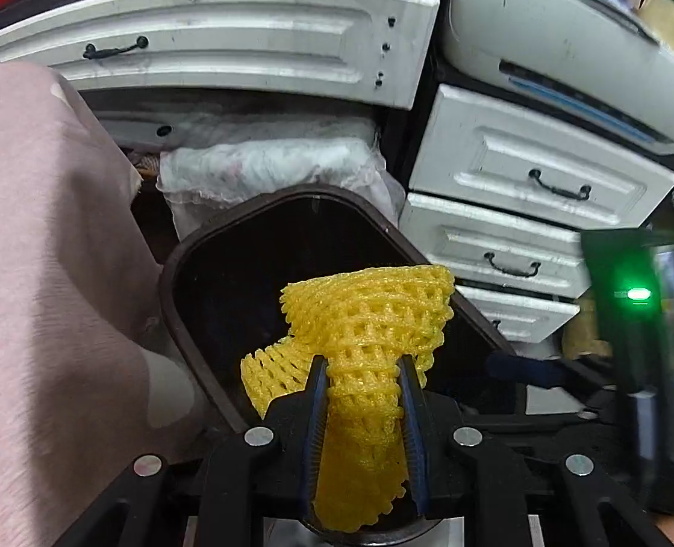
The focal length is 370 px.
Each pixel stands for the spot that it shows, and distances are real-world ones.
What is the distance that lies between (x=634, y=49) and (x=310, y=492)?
1.495ft

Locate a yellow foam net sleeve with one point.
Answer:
(370, 321)

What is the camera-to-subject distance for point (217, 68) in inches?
15.33

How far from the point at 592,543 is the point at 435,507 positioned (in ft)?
0.109

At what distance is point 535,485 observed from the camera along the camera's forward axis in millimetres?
62

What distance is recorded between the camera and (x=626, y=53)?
0.247 m

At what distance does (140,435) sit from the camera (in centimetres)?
13.1

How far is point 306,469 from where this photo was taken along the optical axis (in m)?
0.072

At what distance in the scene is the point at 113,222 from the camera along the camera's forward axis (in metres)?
0.175

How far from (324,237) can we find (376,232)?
0.071 meters

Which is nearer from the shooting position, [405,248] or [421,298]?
[421,298]

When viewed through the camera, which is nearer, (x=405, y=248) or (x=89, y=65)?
(x=405, y=248)

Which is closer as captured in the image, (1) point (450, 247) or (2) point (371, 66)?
(2) point (371, 66)

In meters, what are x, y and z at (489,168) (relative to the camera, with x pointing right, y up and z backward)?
(0.210, 0.147, -0.469)

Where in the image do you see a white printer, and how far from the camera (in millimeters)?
[574,50], 274 millimeters

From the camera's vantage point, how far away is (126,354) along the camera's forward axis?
0.437ft

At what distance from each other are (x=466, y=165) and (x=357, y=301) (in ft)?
1.376

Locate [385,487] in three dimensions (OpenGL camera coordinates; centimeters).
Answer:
(1.4, -6.6, -10.0)

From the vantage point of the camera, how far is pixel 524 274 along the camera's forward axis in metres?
0.597

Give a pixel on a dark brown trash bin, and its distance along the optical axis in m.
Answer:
(171, 273), 0.282 m
